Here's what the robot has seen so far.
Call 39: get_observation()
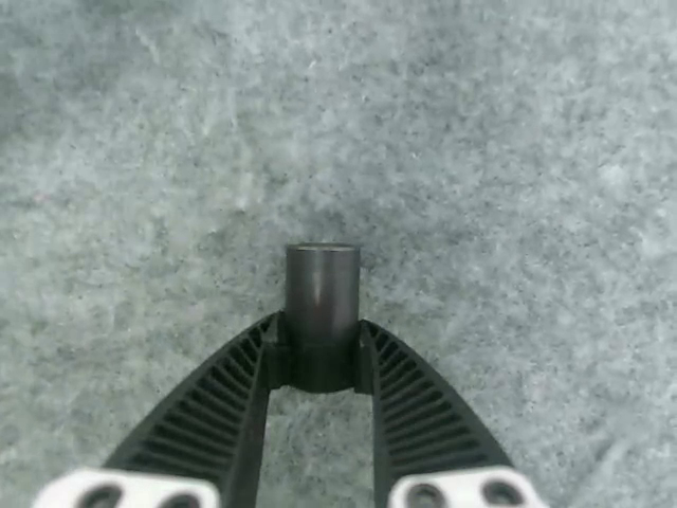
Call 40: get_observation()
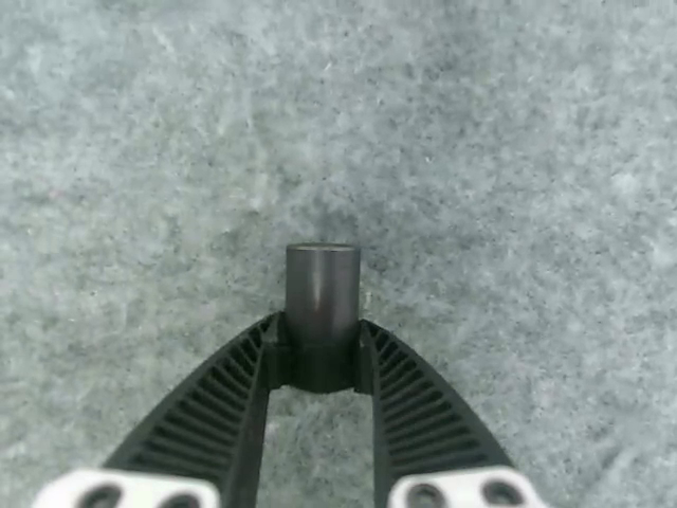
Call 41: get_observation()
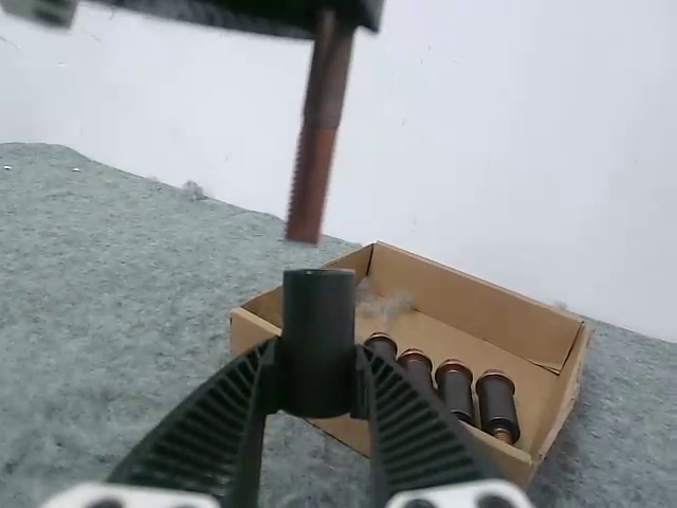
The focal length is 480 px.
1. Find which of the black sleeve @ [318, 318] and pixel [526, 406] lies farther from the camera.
Pixel [526, 406]
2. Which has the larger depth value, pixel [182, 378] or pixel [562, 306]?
Pixel [562, 306]
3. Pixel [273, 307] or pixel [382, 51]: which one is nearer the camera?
Pixel [273, 307]
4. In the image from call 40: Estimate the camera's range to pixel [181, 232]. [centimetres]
About 13.9 cm
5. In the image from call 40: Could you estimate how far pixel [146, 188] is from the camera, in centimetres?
About 14.0 cm
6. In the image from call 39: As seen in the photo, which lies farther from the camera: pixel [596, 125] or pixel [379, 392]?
Pixel [596, 125]
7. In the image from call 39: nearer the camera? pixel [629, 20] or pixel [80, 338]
Pixel [80, 338]
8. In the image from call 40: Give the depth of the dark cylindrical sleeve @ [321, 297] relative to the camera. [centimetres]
About 12.0 cm
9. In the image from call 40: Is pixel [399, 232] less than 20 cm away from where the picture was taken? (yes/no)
Yes
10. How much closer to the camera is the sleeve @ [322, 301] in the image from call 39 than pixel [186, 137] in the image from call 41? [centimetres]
47.0 cm
